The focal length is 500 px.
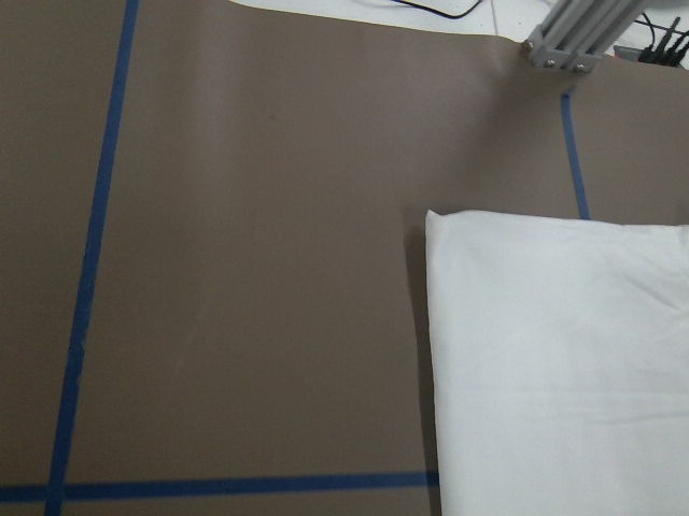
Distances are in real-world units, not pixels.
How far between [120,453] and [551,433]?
29.5 centimetres

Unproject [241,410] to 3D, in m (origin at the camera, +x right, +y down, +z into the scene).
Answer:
(-0.068, 0.099, 0.331)

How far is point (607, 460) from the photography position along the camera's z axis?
0.366m

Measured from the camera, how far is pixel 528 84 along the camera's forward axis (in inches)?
18.83

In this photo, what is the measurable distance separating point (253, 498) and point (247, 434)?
3.8 cm

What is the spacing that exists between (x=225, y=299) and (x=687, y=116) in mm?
490

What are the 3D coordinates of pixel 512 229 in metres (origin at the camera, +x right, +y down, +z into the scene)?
(0.140, -0.026, 0.419)

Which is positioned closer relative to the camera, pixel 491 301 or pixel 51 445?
pixel 51 445

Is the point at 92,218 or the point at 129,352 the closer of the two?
the point at 129,352

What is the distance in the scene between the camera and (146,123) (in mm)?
388

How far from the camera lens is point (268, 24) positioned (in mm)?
444

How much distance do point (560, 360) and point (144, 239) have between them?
0.324 m

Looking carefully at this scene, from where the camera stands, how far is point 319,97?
42.7 cm

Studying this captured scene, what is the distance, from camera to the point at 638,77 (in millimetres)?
511

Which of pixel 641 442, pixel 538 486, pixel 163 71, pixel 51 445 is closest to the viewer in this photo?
pixel 51 445

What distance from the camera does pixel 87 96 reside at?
38.6cm

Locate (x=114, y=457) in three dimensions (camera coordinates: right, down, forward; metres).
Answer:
(-0.142, 0.121, 0.308)

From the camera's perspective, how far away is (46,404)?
31.0cm

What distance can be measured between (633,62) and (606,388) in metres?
0.346

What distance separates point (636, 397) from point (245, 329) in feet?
0.996

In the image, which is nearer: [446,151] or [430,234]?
[430,234]

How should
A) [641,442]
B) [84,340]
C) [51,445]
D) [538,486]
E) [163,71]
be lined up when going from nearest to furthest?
[51,445] → [84,340] → [538,486] → [641,442] → [163,71]

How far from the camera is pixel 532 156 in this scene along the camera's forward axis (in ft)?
1.476
